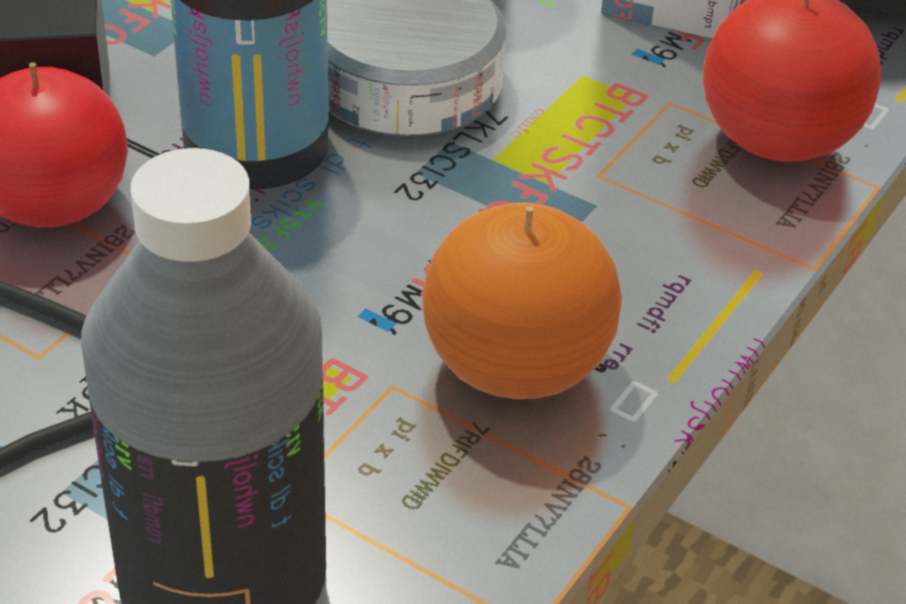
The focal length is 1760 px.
In the depth comparison of the bottle @ [208, 400] and the can @ [413, 63], the closer one is the bottle.
The camera is separated from the point at [486, 122] by 0.758 m.
Measured in 3D, the distance from the can @ [413, 63] to the point at [172, 571] is 0.289 m.
The 3D distance between the bottle @ [208, 400] and the point at [92, 29] comes to 0.285 m.
The point at [172, 571] sits 0.508 m from the camera.
Between the point at [240, 292] and the point at [130, 239], the greater distance from the camera belongs to the point at [130, 239].
Along the camera's viewing axis, the point at [92, 29] is 0.700 m out.
